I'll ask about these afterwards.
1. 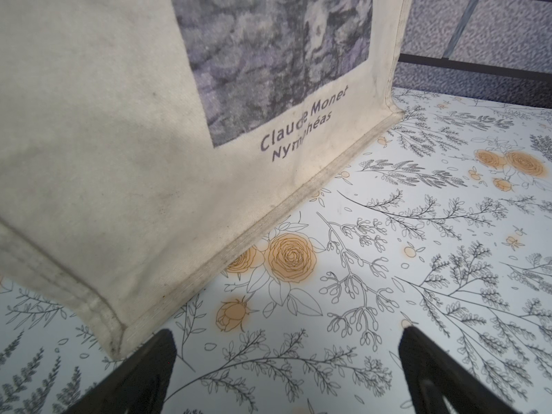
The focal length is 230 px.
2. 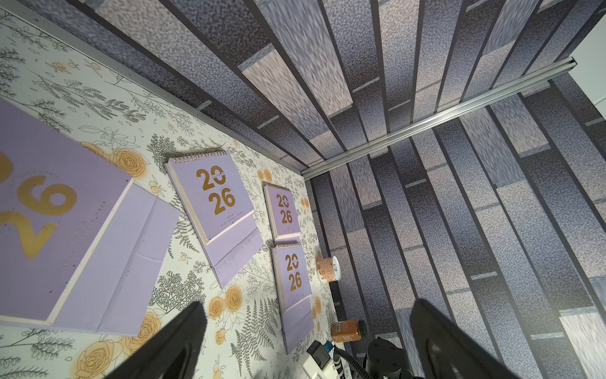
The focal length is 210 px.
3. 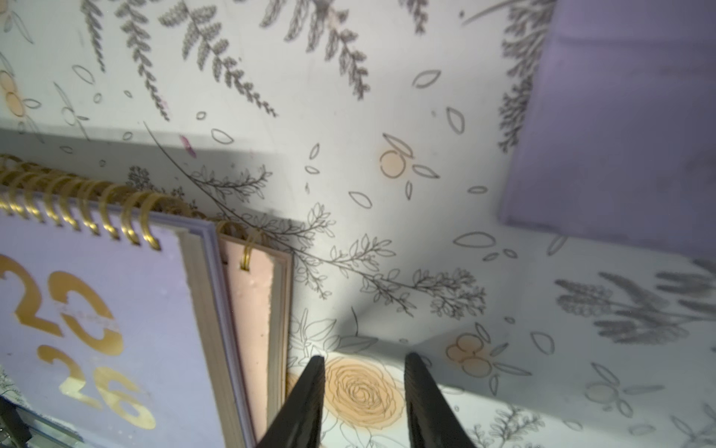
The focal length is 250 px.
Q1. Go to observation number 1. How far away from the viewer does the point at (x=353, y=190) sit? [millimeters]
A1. roughly 220 mm

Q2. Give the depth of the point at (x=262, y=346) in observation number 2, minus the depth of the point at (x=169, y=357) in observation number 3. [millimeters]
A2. 303 mm

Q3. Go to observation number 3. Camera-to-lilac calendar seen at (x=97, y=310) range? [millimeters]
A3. roughly 97 mm

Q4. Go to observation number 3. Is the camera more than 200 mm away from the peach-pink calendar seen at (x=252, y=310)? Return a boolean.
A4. false

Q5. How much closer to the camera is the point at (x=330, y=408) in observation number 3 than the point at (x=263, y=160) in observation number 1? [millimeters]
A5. 41 mm

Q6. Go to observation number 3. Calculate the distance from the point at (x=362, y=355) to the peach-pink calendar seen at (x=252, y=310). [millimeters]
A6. roughly 46 mm

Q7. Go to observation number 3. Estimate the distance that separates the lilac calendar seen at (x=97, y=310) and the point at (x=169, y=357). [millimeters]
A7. roughly 34 mm

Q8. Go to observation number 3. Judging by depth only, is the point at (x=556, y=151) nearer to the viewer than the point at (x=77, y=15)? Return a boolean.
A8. true

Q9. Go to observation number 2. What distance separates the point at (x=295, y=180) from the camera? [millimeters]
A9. roughly 813 mm

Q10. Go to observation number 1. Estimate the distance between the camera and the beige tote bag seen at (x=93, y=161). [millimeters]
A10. roughly 93 mm

